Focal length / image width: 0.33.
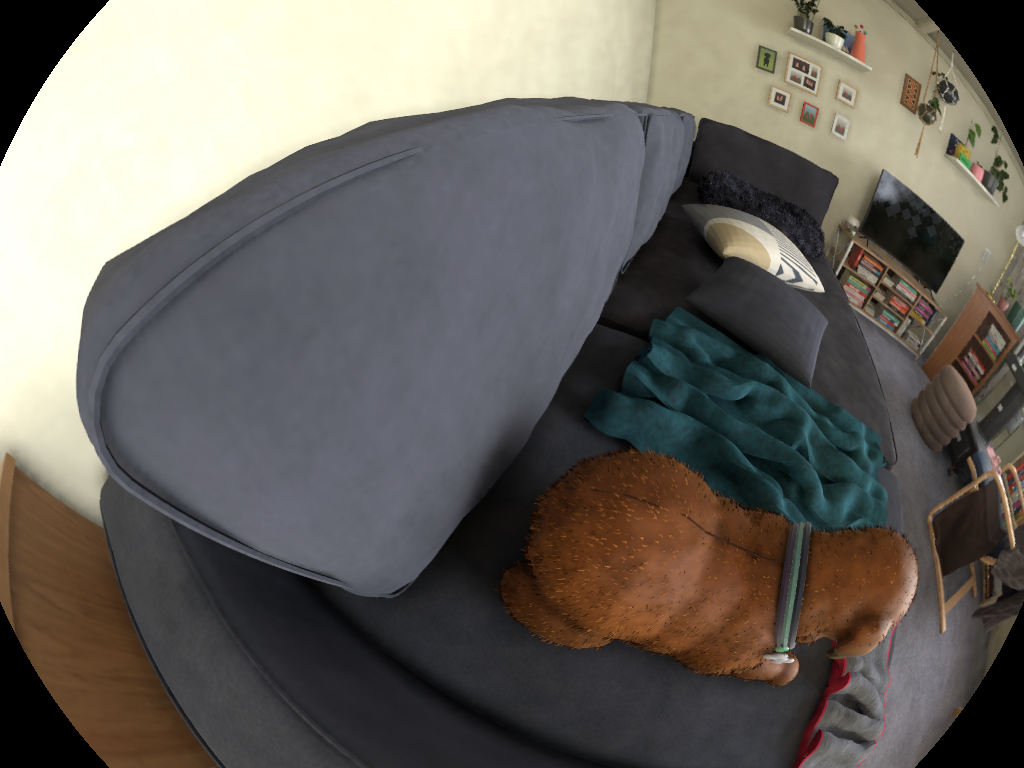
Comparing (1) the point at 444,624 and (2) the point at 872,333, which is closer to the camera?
(1) the point at 444,624

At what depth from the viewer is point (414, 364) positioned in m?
0.18

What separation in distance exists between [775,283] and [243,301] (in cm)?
93.2

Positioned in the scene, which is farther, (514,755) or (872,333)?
(872,333)

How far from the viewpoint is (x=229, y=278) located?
83 millimetres

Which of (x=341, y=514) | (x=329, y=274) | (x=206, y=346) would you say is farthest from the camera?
(x=341, y=514)

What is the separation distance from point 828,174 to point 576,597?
2.38 metres

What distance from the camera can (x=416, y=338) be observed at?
16.7 cm

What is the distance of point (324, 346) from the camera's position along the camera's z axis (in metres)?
0.12

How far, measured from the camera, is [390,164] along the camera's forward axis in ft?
0.40

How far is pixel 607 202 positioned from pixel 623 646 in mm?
545

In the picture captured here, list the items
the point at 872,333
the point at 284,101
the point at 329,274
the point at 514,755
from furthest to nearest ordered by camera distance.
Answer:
the point at 872,333
the point at 284,101
the point at 514,755
the point at 329,274

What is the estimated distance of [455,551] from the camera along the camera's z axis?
1.338ft

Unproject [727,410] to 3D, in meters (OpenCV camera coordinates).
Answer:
(0.404, 0.050, 0.539)

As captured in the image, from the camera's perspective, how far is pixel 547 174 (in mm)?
211

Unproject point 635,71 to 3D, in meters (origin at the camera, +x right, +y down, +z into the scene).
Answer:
(0.772, -1.953, 1.343)

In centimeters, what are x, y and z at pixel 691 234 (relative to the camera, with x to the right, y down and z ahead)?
(68.1, -56.7, 106.0)

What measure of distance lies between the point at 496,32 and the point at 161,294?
96.4 cm

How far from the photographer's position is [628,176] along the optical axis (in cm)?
38.7

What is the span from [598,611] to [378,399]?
0.24 metres

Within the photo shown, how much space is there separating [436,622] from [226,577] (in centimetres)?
25.8

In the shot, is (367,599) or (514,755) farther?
(367,599)

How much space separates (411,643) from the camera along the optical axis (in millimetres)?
322
